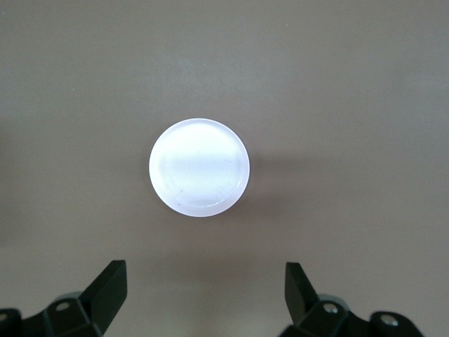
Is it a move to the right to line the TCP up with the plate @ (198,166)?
No
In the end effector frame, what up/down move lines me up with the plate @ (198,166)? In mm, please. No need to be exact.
Up: 25 mm
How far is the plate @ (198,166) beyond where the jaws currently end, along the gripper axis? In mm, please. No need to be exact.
352 mm
